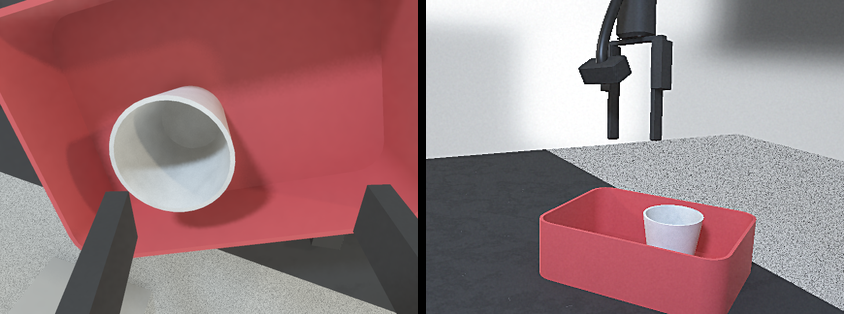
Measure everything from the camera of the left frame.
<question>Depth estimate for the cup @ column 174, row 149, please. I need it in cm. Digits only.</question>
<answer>27.0</answer>
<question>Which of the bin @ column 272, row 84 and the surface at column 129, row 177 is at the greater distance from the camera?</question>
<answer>bin @ column 272, row 84</answer>
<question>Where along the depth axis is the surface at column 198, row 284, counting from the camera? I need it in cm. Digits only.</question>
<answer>161.9</answer>
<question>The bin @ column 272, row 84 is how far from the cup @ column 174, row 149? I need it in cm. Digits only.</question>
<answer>9.6</answer>
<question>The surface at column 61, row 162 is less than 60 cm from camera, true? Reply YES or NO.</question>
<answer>YES.</answer>
